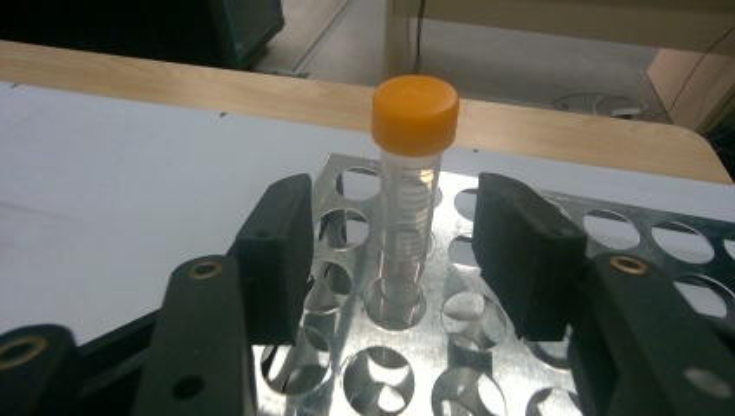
[request] How far is the point at column 87, row 359 from where the picture was taken?
[reply] 6.3 cm.
[request] Work out how far the point at column 435, row 383 is from the camera's viewpoint.
[reply] 8.5 cm.
[request] What's the distance from my viewpoint to the point at column 623, row 106?
[reply] 159.6 cm.
[request] When you look at this picture and think about how far things are from the camera, which would you say is nearer, the point at column 375, row 21 or the point at column 297, row 394?
[reply] The point at column 297, row 394.
[request] how far the point at column 623, row 106 from the point at column 435, row 383
[reply] 191.5 cm.
